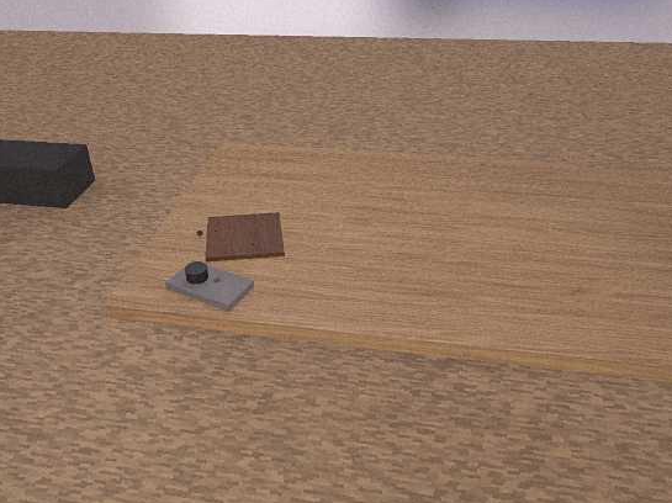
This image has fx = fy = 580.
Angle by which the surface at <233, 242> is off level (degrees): 0 deg
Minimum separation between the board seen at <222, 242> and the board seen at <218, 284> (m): 0.019 meters
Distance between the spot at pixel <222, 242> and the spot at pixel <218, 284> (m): 0.123 meters
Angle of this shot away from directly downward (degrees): 56 deg
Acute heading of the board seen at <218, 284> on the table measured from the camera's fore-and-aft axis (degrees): 64 deg
